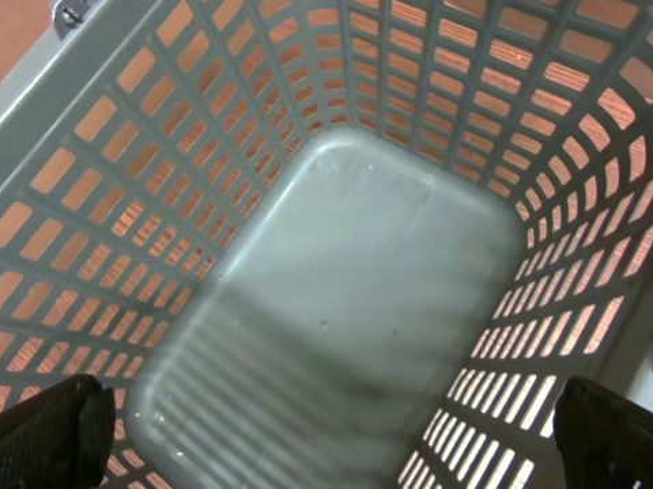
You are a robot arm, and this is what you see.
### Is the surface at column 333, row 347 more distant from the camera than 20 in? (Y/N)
N

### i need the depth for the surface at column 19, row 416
Close to 7.1 cm.

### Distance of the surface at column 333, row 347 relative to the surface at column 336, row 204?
Straight line: 11.8 cm.

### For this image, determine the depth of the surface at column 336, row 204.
Looks like 37.4 cm.

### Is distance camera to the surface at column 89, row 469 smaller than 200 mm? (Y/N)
Y

